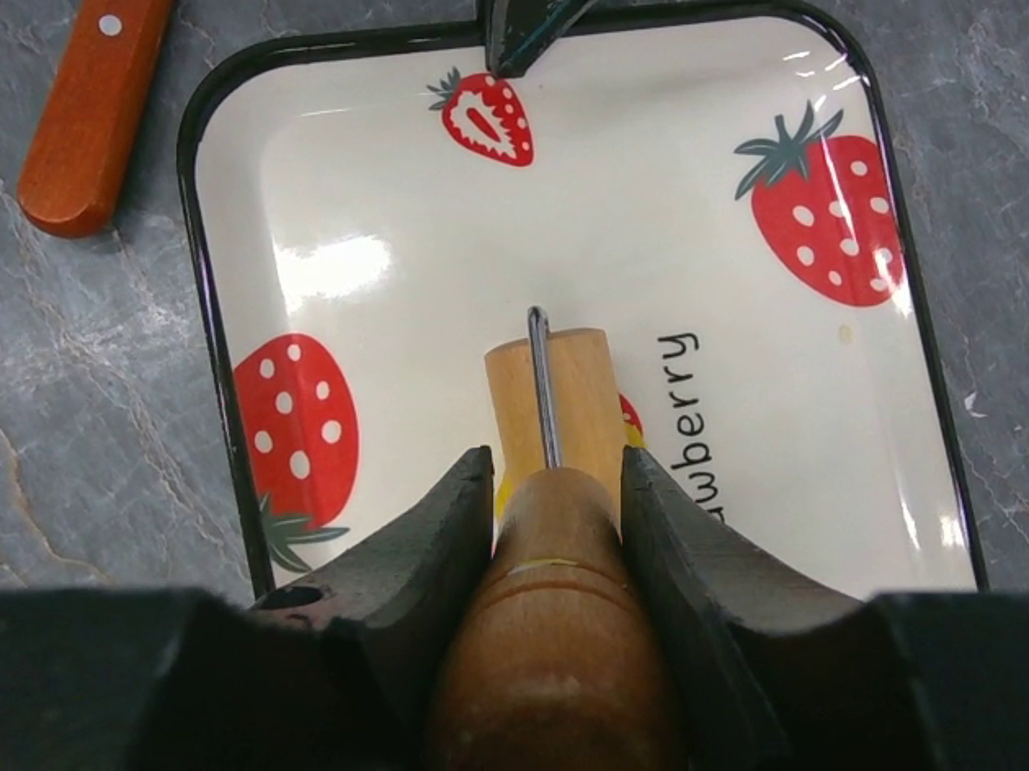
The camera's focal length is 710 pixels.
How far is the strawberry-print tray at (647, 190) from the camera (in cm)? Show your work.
True span ≈ 26.9 cm
Edges: (211, 349), (919, 289)
Apparent span = √((919 - 211)² + (349 - 289)²) = 711 px
Distance = focal length · true span / apparent span = 710 · 26.9 / 711 = 26.9 cm
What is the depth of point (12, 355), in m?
0.23
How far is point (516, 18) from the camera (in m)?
0.23
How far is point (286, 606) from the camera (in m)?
0.07
